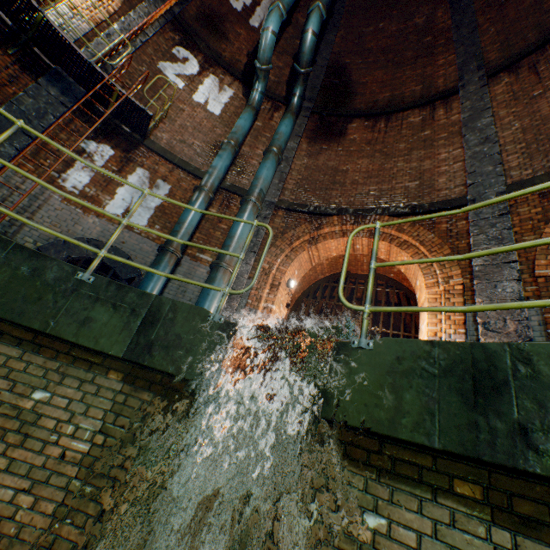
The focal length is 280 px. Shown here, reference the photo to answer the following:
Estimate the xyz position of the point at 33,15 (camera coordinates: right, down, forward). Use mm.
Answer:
(-4852, -5197, 5516)

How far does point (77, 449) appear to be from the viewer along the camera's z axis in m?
2.52

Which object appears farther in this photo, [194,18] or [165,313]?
[194,18]

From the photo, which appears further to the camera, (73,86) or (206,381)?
(73,86)

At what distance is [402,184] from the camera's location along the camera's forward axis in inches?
304

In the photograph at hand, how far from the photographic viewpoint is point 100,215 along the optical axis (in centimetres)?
648

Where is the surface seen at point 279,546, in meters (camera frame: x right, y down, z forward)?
(0.03, 1.99, 2.01)

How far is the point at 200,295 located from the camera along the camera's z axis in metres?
6.06

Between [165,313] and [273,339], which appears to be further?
[273,339]

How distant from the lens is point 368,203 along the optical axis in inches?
307

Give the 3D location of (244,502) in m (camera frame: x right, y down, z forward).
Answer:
(-0.25, 1.85, 2.24)

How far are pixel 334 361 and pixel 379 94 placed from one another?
11.8 metres

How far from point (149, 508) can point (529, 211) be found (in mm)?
7537

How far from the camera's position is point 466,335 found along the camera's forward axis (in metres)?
4.88

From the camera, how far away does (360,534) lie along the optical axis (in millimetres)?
1884

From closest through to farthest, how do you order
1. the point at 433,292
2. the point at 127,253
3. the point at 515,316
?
the point at 515,316 → the point at 433,292 → the point at 127,253

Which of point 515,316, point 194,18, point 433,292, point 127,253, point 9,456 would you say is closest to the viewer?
point 9,456

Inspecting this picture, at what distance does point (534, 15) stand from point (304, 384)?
40.6 feet

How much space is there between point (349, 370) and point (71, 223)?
6697 millimetres

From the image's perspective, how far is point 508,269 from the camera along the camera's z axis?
4.93m

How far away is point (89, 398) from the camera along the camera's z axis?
2.71 meters

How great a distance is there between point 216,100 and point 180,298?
7161mm

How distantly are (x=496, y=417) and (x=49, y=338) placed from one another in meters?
3.83
